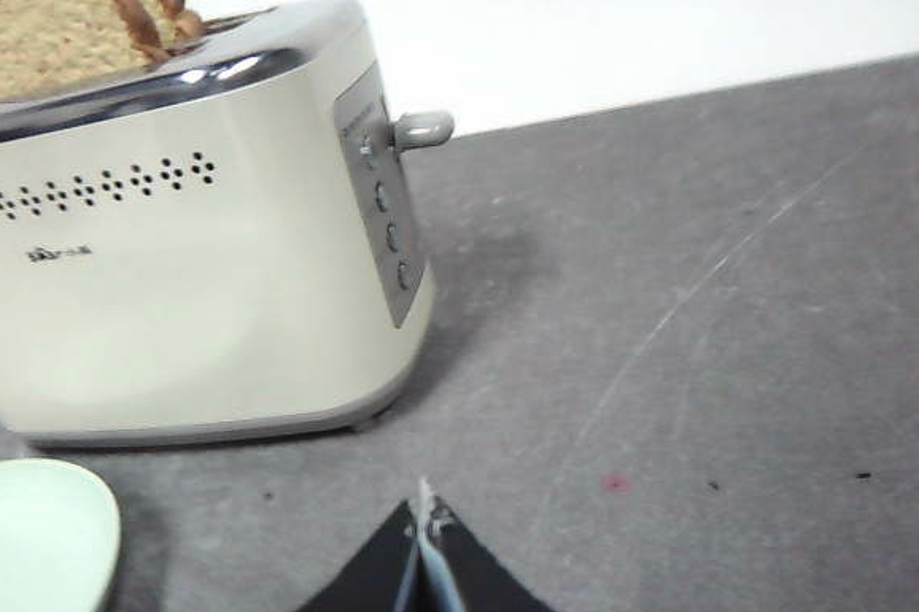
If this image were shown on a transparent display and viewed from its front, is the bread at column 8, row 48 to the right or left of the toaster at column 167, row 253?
Left.
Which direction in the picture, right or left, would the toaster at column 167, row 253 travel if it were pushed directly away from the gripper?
Left.
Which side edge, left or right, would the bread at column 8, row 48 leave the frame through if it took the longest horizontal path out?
Right.
